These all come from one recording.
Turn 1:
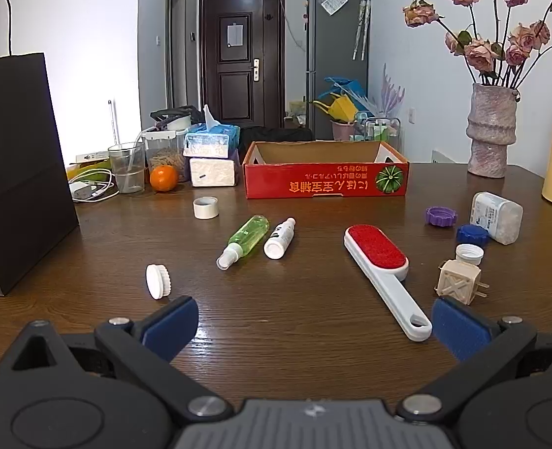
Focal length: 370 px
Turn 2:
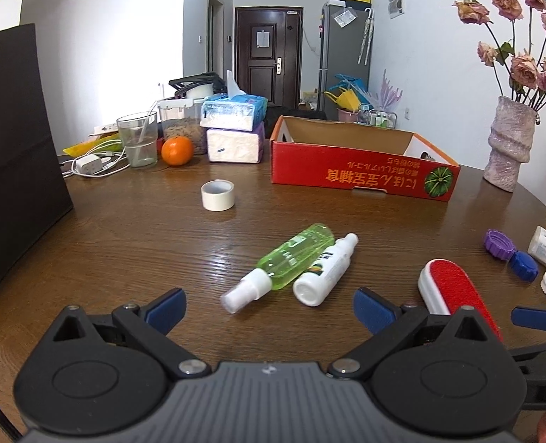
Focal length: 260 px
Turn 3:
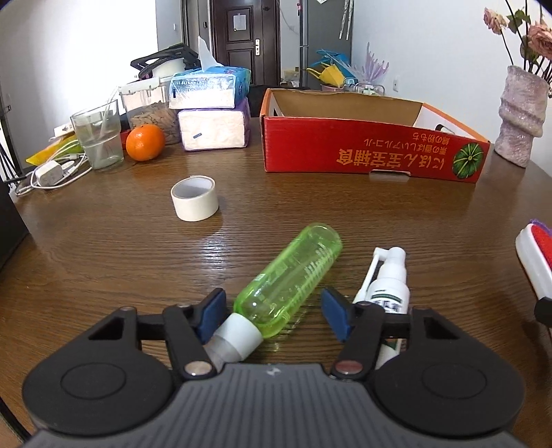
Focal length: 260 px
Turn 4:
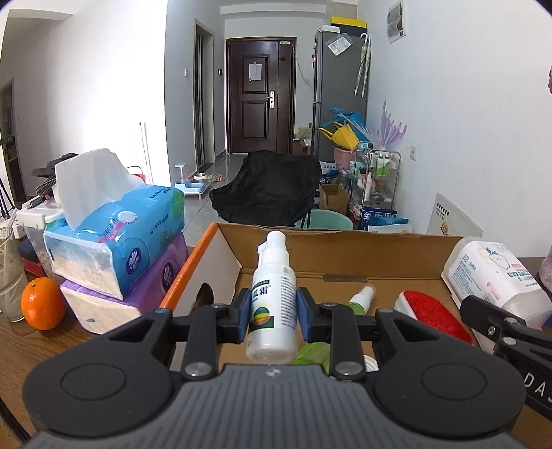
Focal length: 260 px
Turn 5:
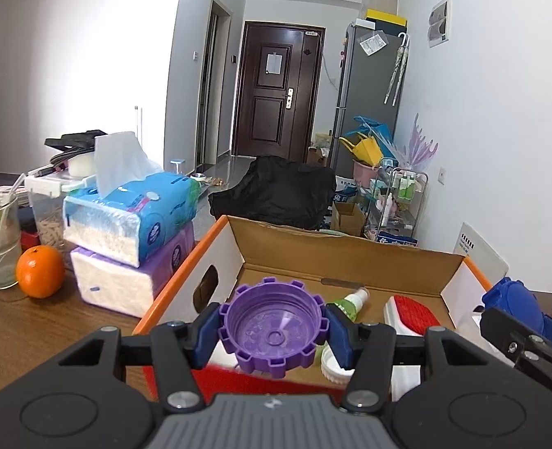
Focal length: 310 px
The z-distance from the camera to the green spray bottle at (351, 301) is 12.3 inches.
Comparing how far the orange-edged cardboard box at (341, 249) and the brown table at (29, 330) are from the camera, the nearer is the brown table.
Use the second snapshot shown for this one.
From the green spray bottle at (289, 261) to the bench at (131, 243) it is 7.4 inches.
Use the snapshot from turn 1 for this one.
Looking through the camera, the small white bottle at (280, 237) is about 19.9 inches away.
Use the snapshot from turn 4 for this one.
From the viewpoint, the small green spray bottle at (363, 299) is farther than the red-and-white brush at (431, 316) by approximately 2.3 inches.
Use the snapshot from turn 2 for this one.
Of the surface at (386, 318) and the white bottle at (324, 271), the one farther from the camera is the white bottle at (324, 271).
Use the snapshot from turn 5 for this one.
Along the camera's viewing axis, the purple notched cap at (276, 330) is 5.7 inches out.
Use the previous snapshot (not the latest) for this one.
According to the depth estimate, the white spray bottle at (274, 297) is 5.1 inches from the camera.
